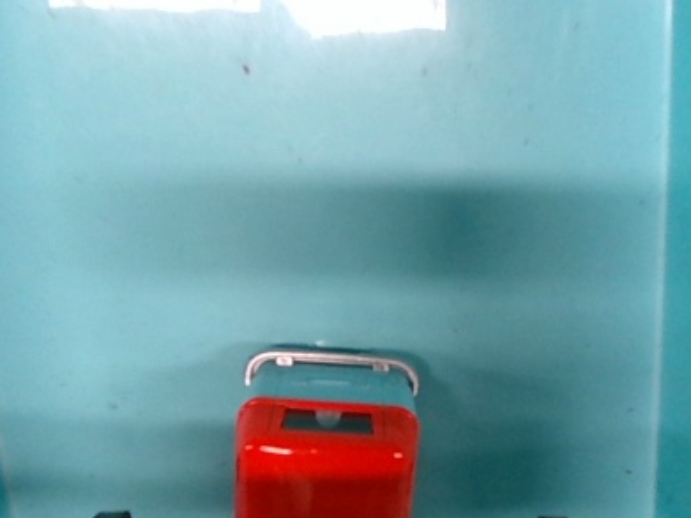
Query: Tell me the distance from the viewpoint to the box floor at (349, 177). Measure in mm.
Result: 203 mm.
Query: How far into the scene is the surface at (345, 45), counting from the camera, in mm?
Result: 196 mm.
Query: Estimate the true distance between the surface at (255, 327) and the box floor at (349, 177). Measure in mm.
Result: 55 mm.
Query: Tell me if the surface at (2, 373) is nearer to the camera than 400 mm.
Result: Yes.
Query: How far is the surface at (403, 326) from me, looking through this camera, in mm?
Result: 212 mm.
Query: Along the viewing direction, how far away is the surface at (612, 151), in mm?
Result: 198 mm.
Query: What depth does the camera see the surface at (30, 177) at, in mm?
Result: 206 mm.
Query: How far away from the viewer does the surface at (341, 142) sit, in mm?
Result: 201 mm.
